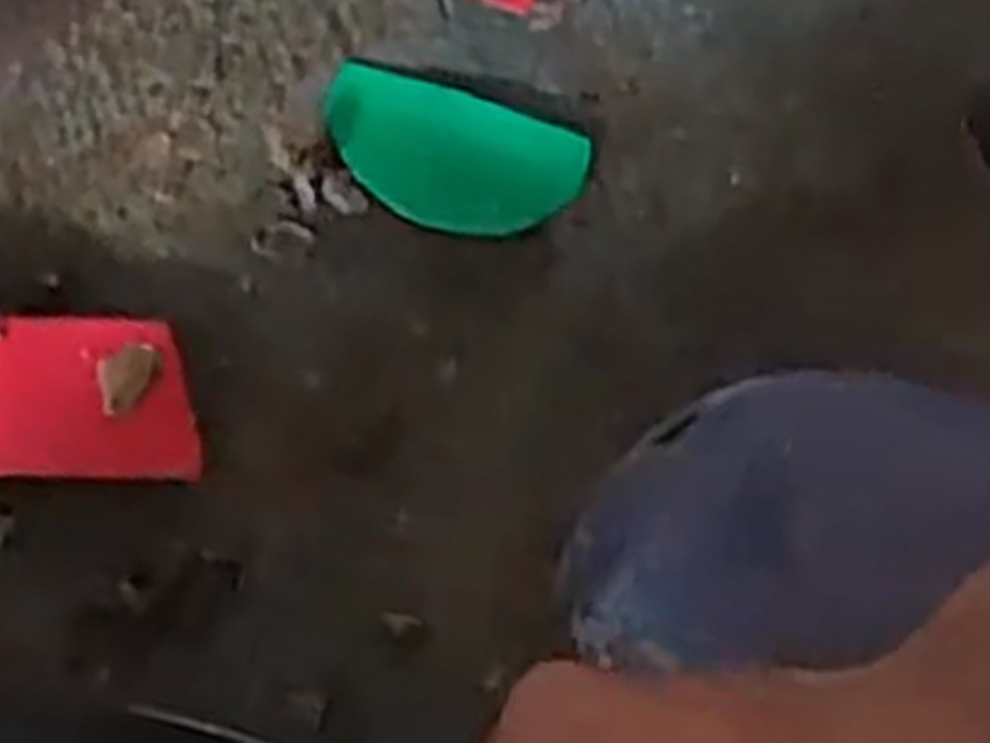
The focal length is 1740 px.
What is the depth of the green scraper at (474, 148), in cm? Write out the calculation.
Edge pixels: (324, 99), (582, 192)
True size ~ 8.8 cm
Size in the image = sqrt((582 - 324)**2 + (192 - 99)**2) = 274 px
Depth = focal length * true size / size in the image = 1740 * 8.8 / 274 = 55.9 cm
